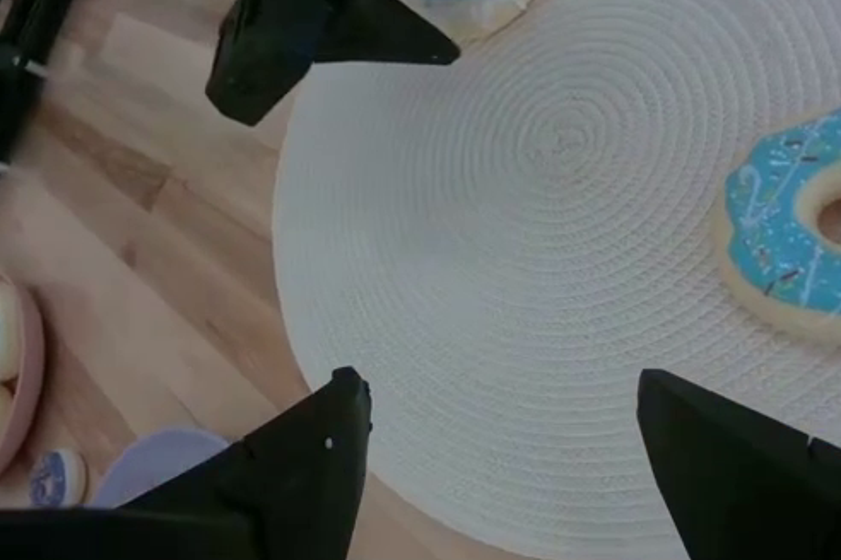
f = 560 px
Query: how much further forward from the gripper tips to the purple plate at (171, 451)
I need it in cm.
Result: 18.6 centimeters.
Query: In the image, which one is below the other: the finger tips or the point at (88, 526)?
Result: The point at (88, 526).
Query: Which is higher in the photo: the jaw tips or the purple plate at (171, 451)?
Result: The jaw tips.
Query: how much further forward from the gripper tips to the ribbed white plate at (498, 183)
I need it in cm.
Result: 17.6 centimeters.
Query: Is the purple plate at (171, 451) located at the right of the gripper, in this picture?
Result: No.
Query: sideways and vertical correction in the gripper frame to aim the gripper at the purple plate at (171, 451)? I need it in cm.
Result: Left by 18.3 centimeters; down by 15.3 centimeters.
